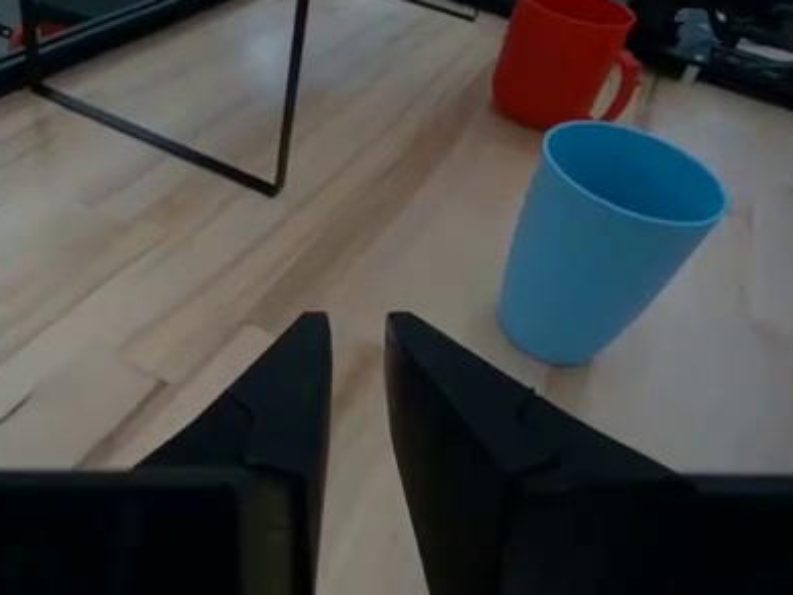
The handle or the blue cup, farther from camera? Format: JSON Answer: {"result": "handle"}
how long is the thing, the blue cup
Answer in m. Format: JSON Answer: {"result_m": 0.113}
